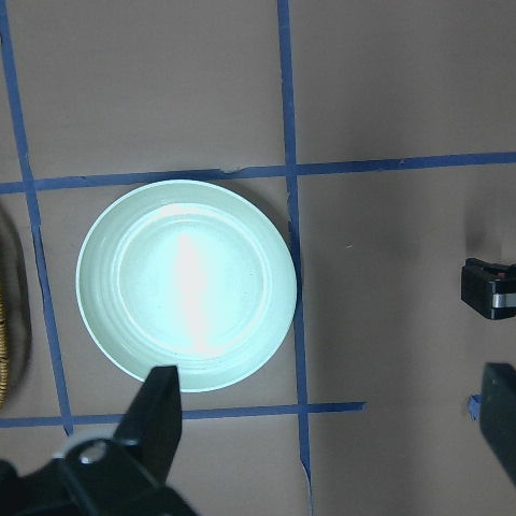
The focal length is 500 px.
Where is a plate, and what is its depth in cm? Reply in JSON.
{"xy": [185, 280], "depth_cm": 46.9}
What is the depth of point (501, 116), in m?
0.446
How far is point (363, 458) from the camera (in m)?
0.519
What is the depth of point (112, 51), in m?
0.432
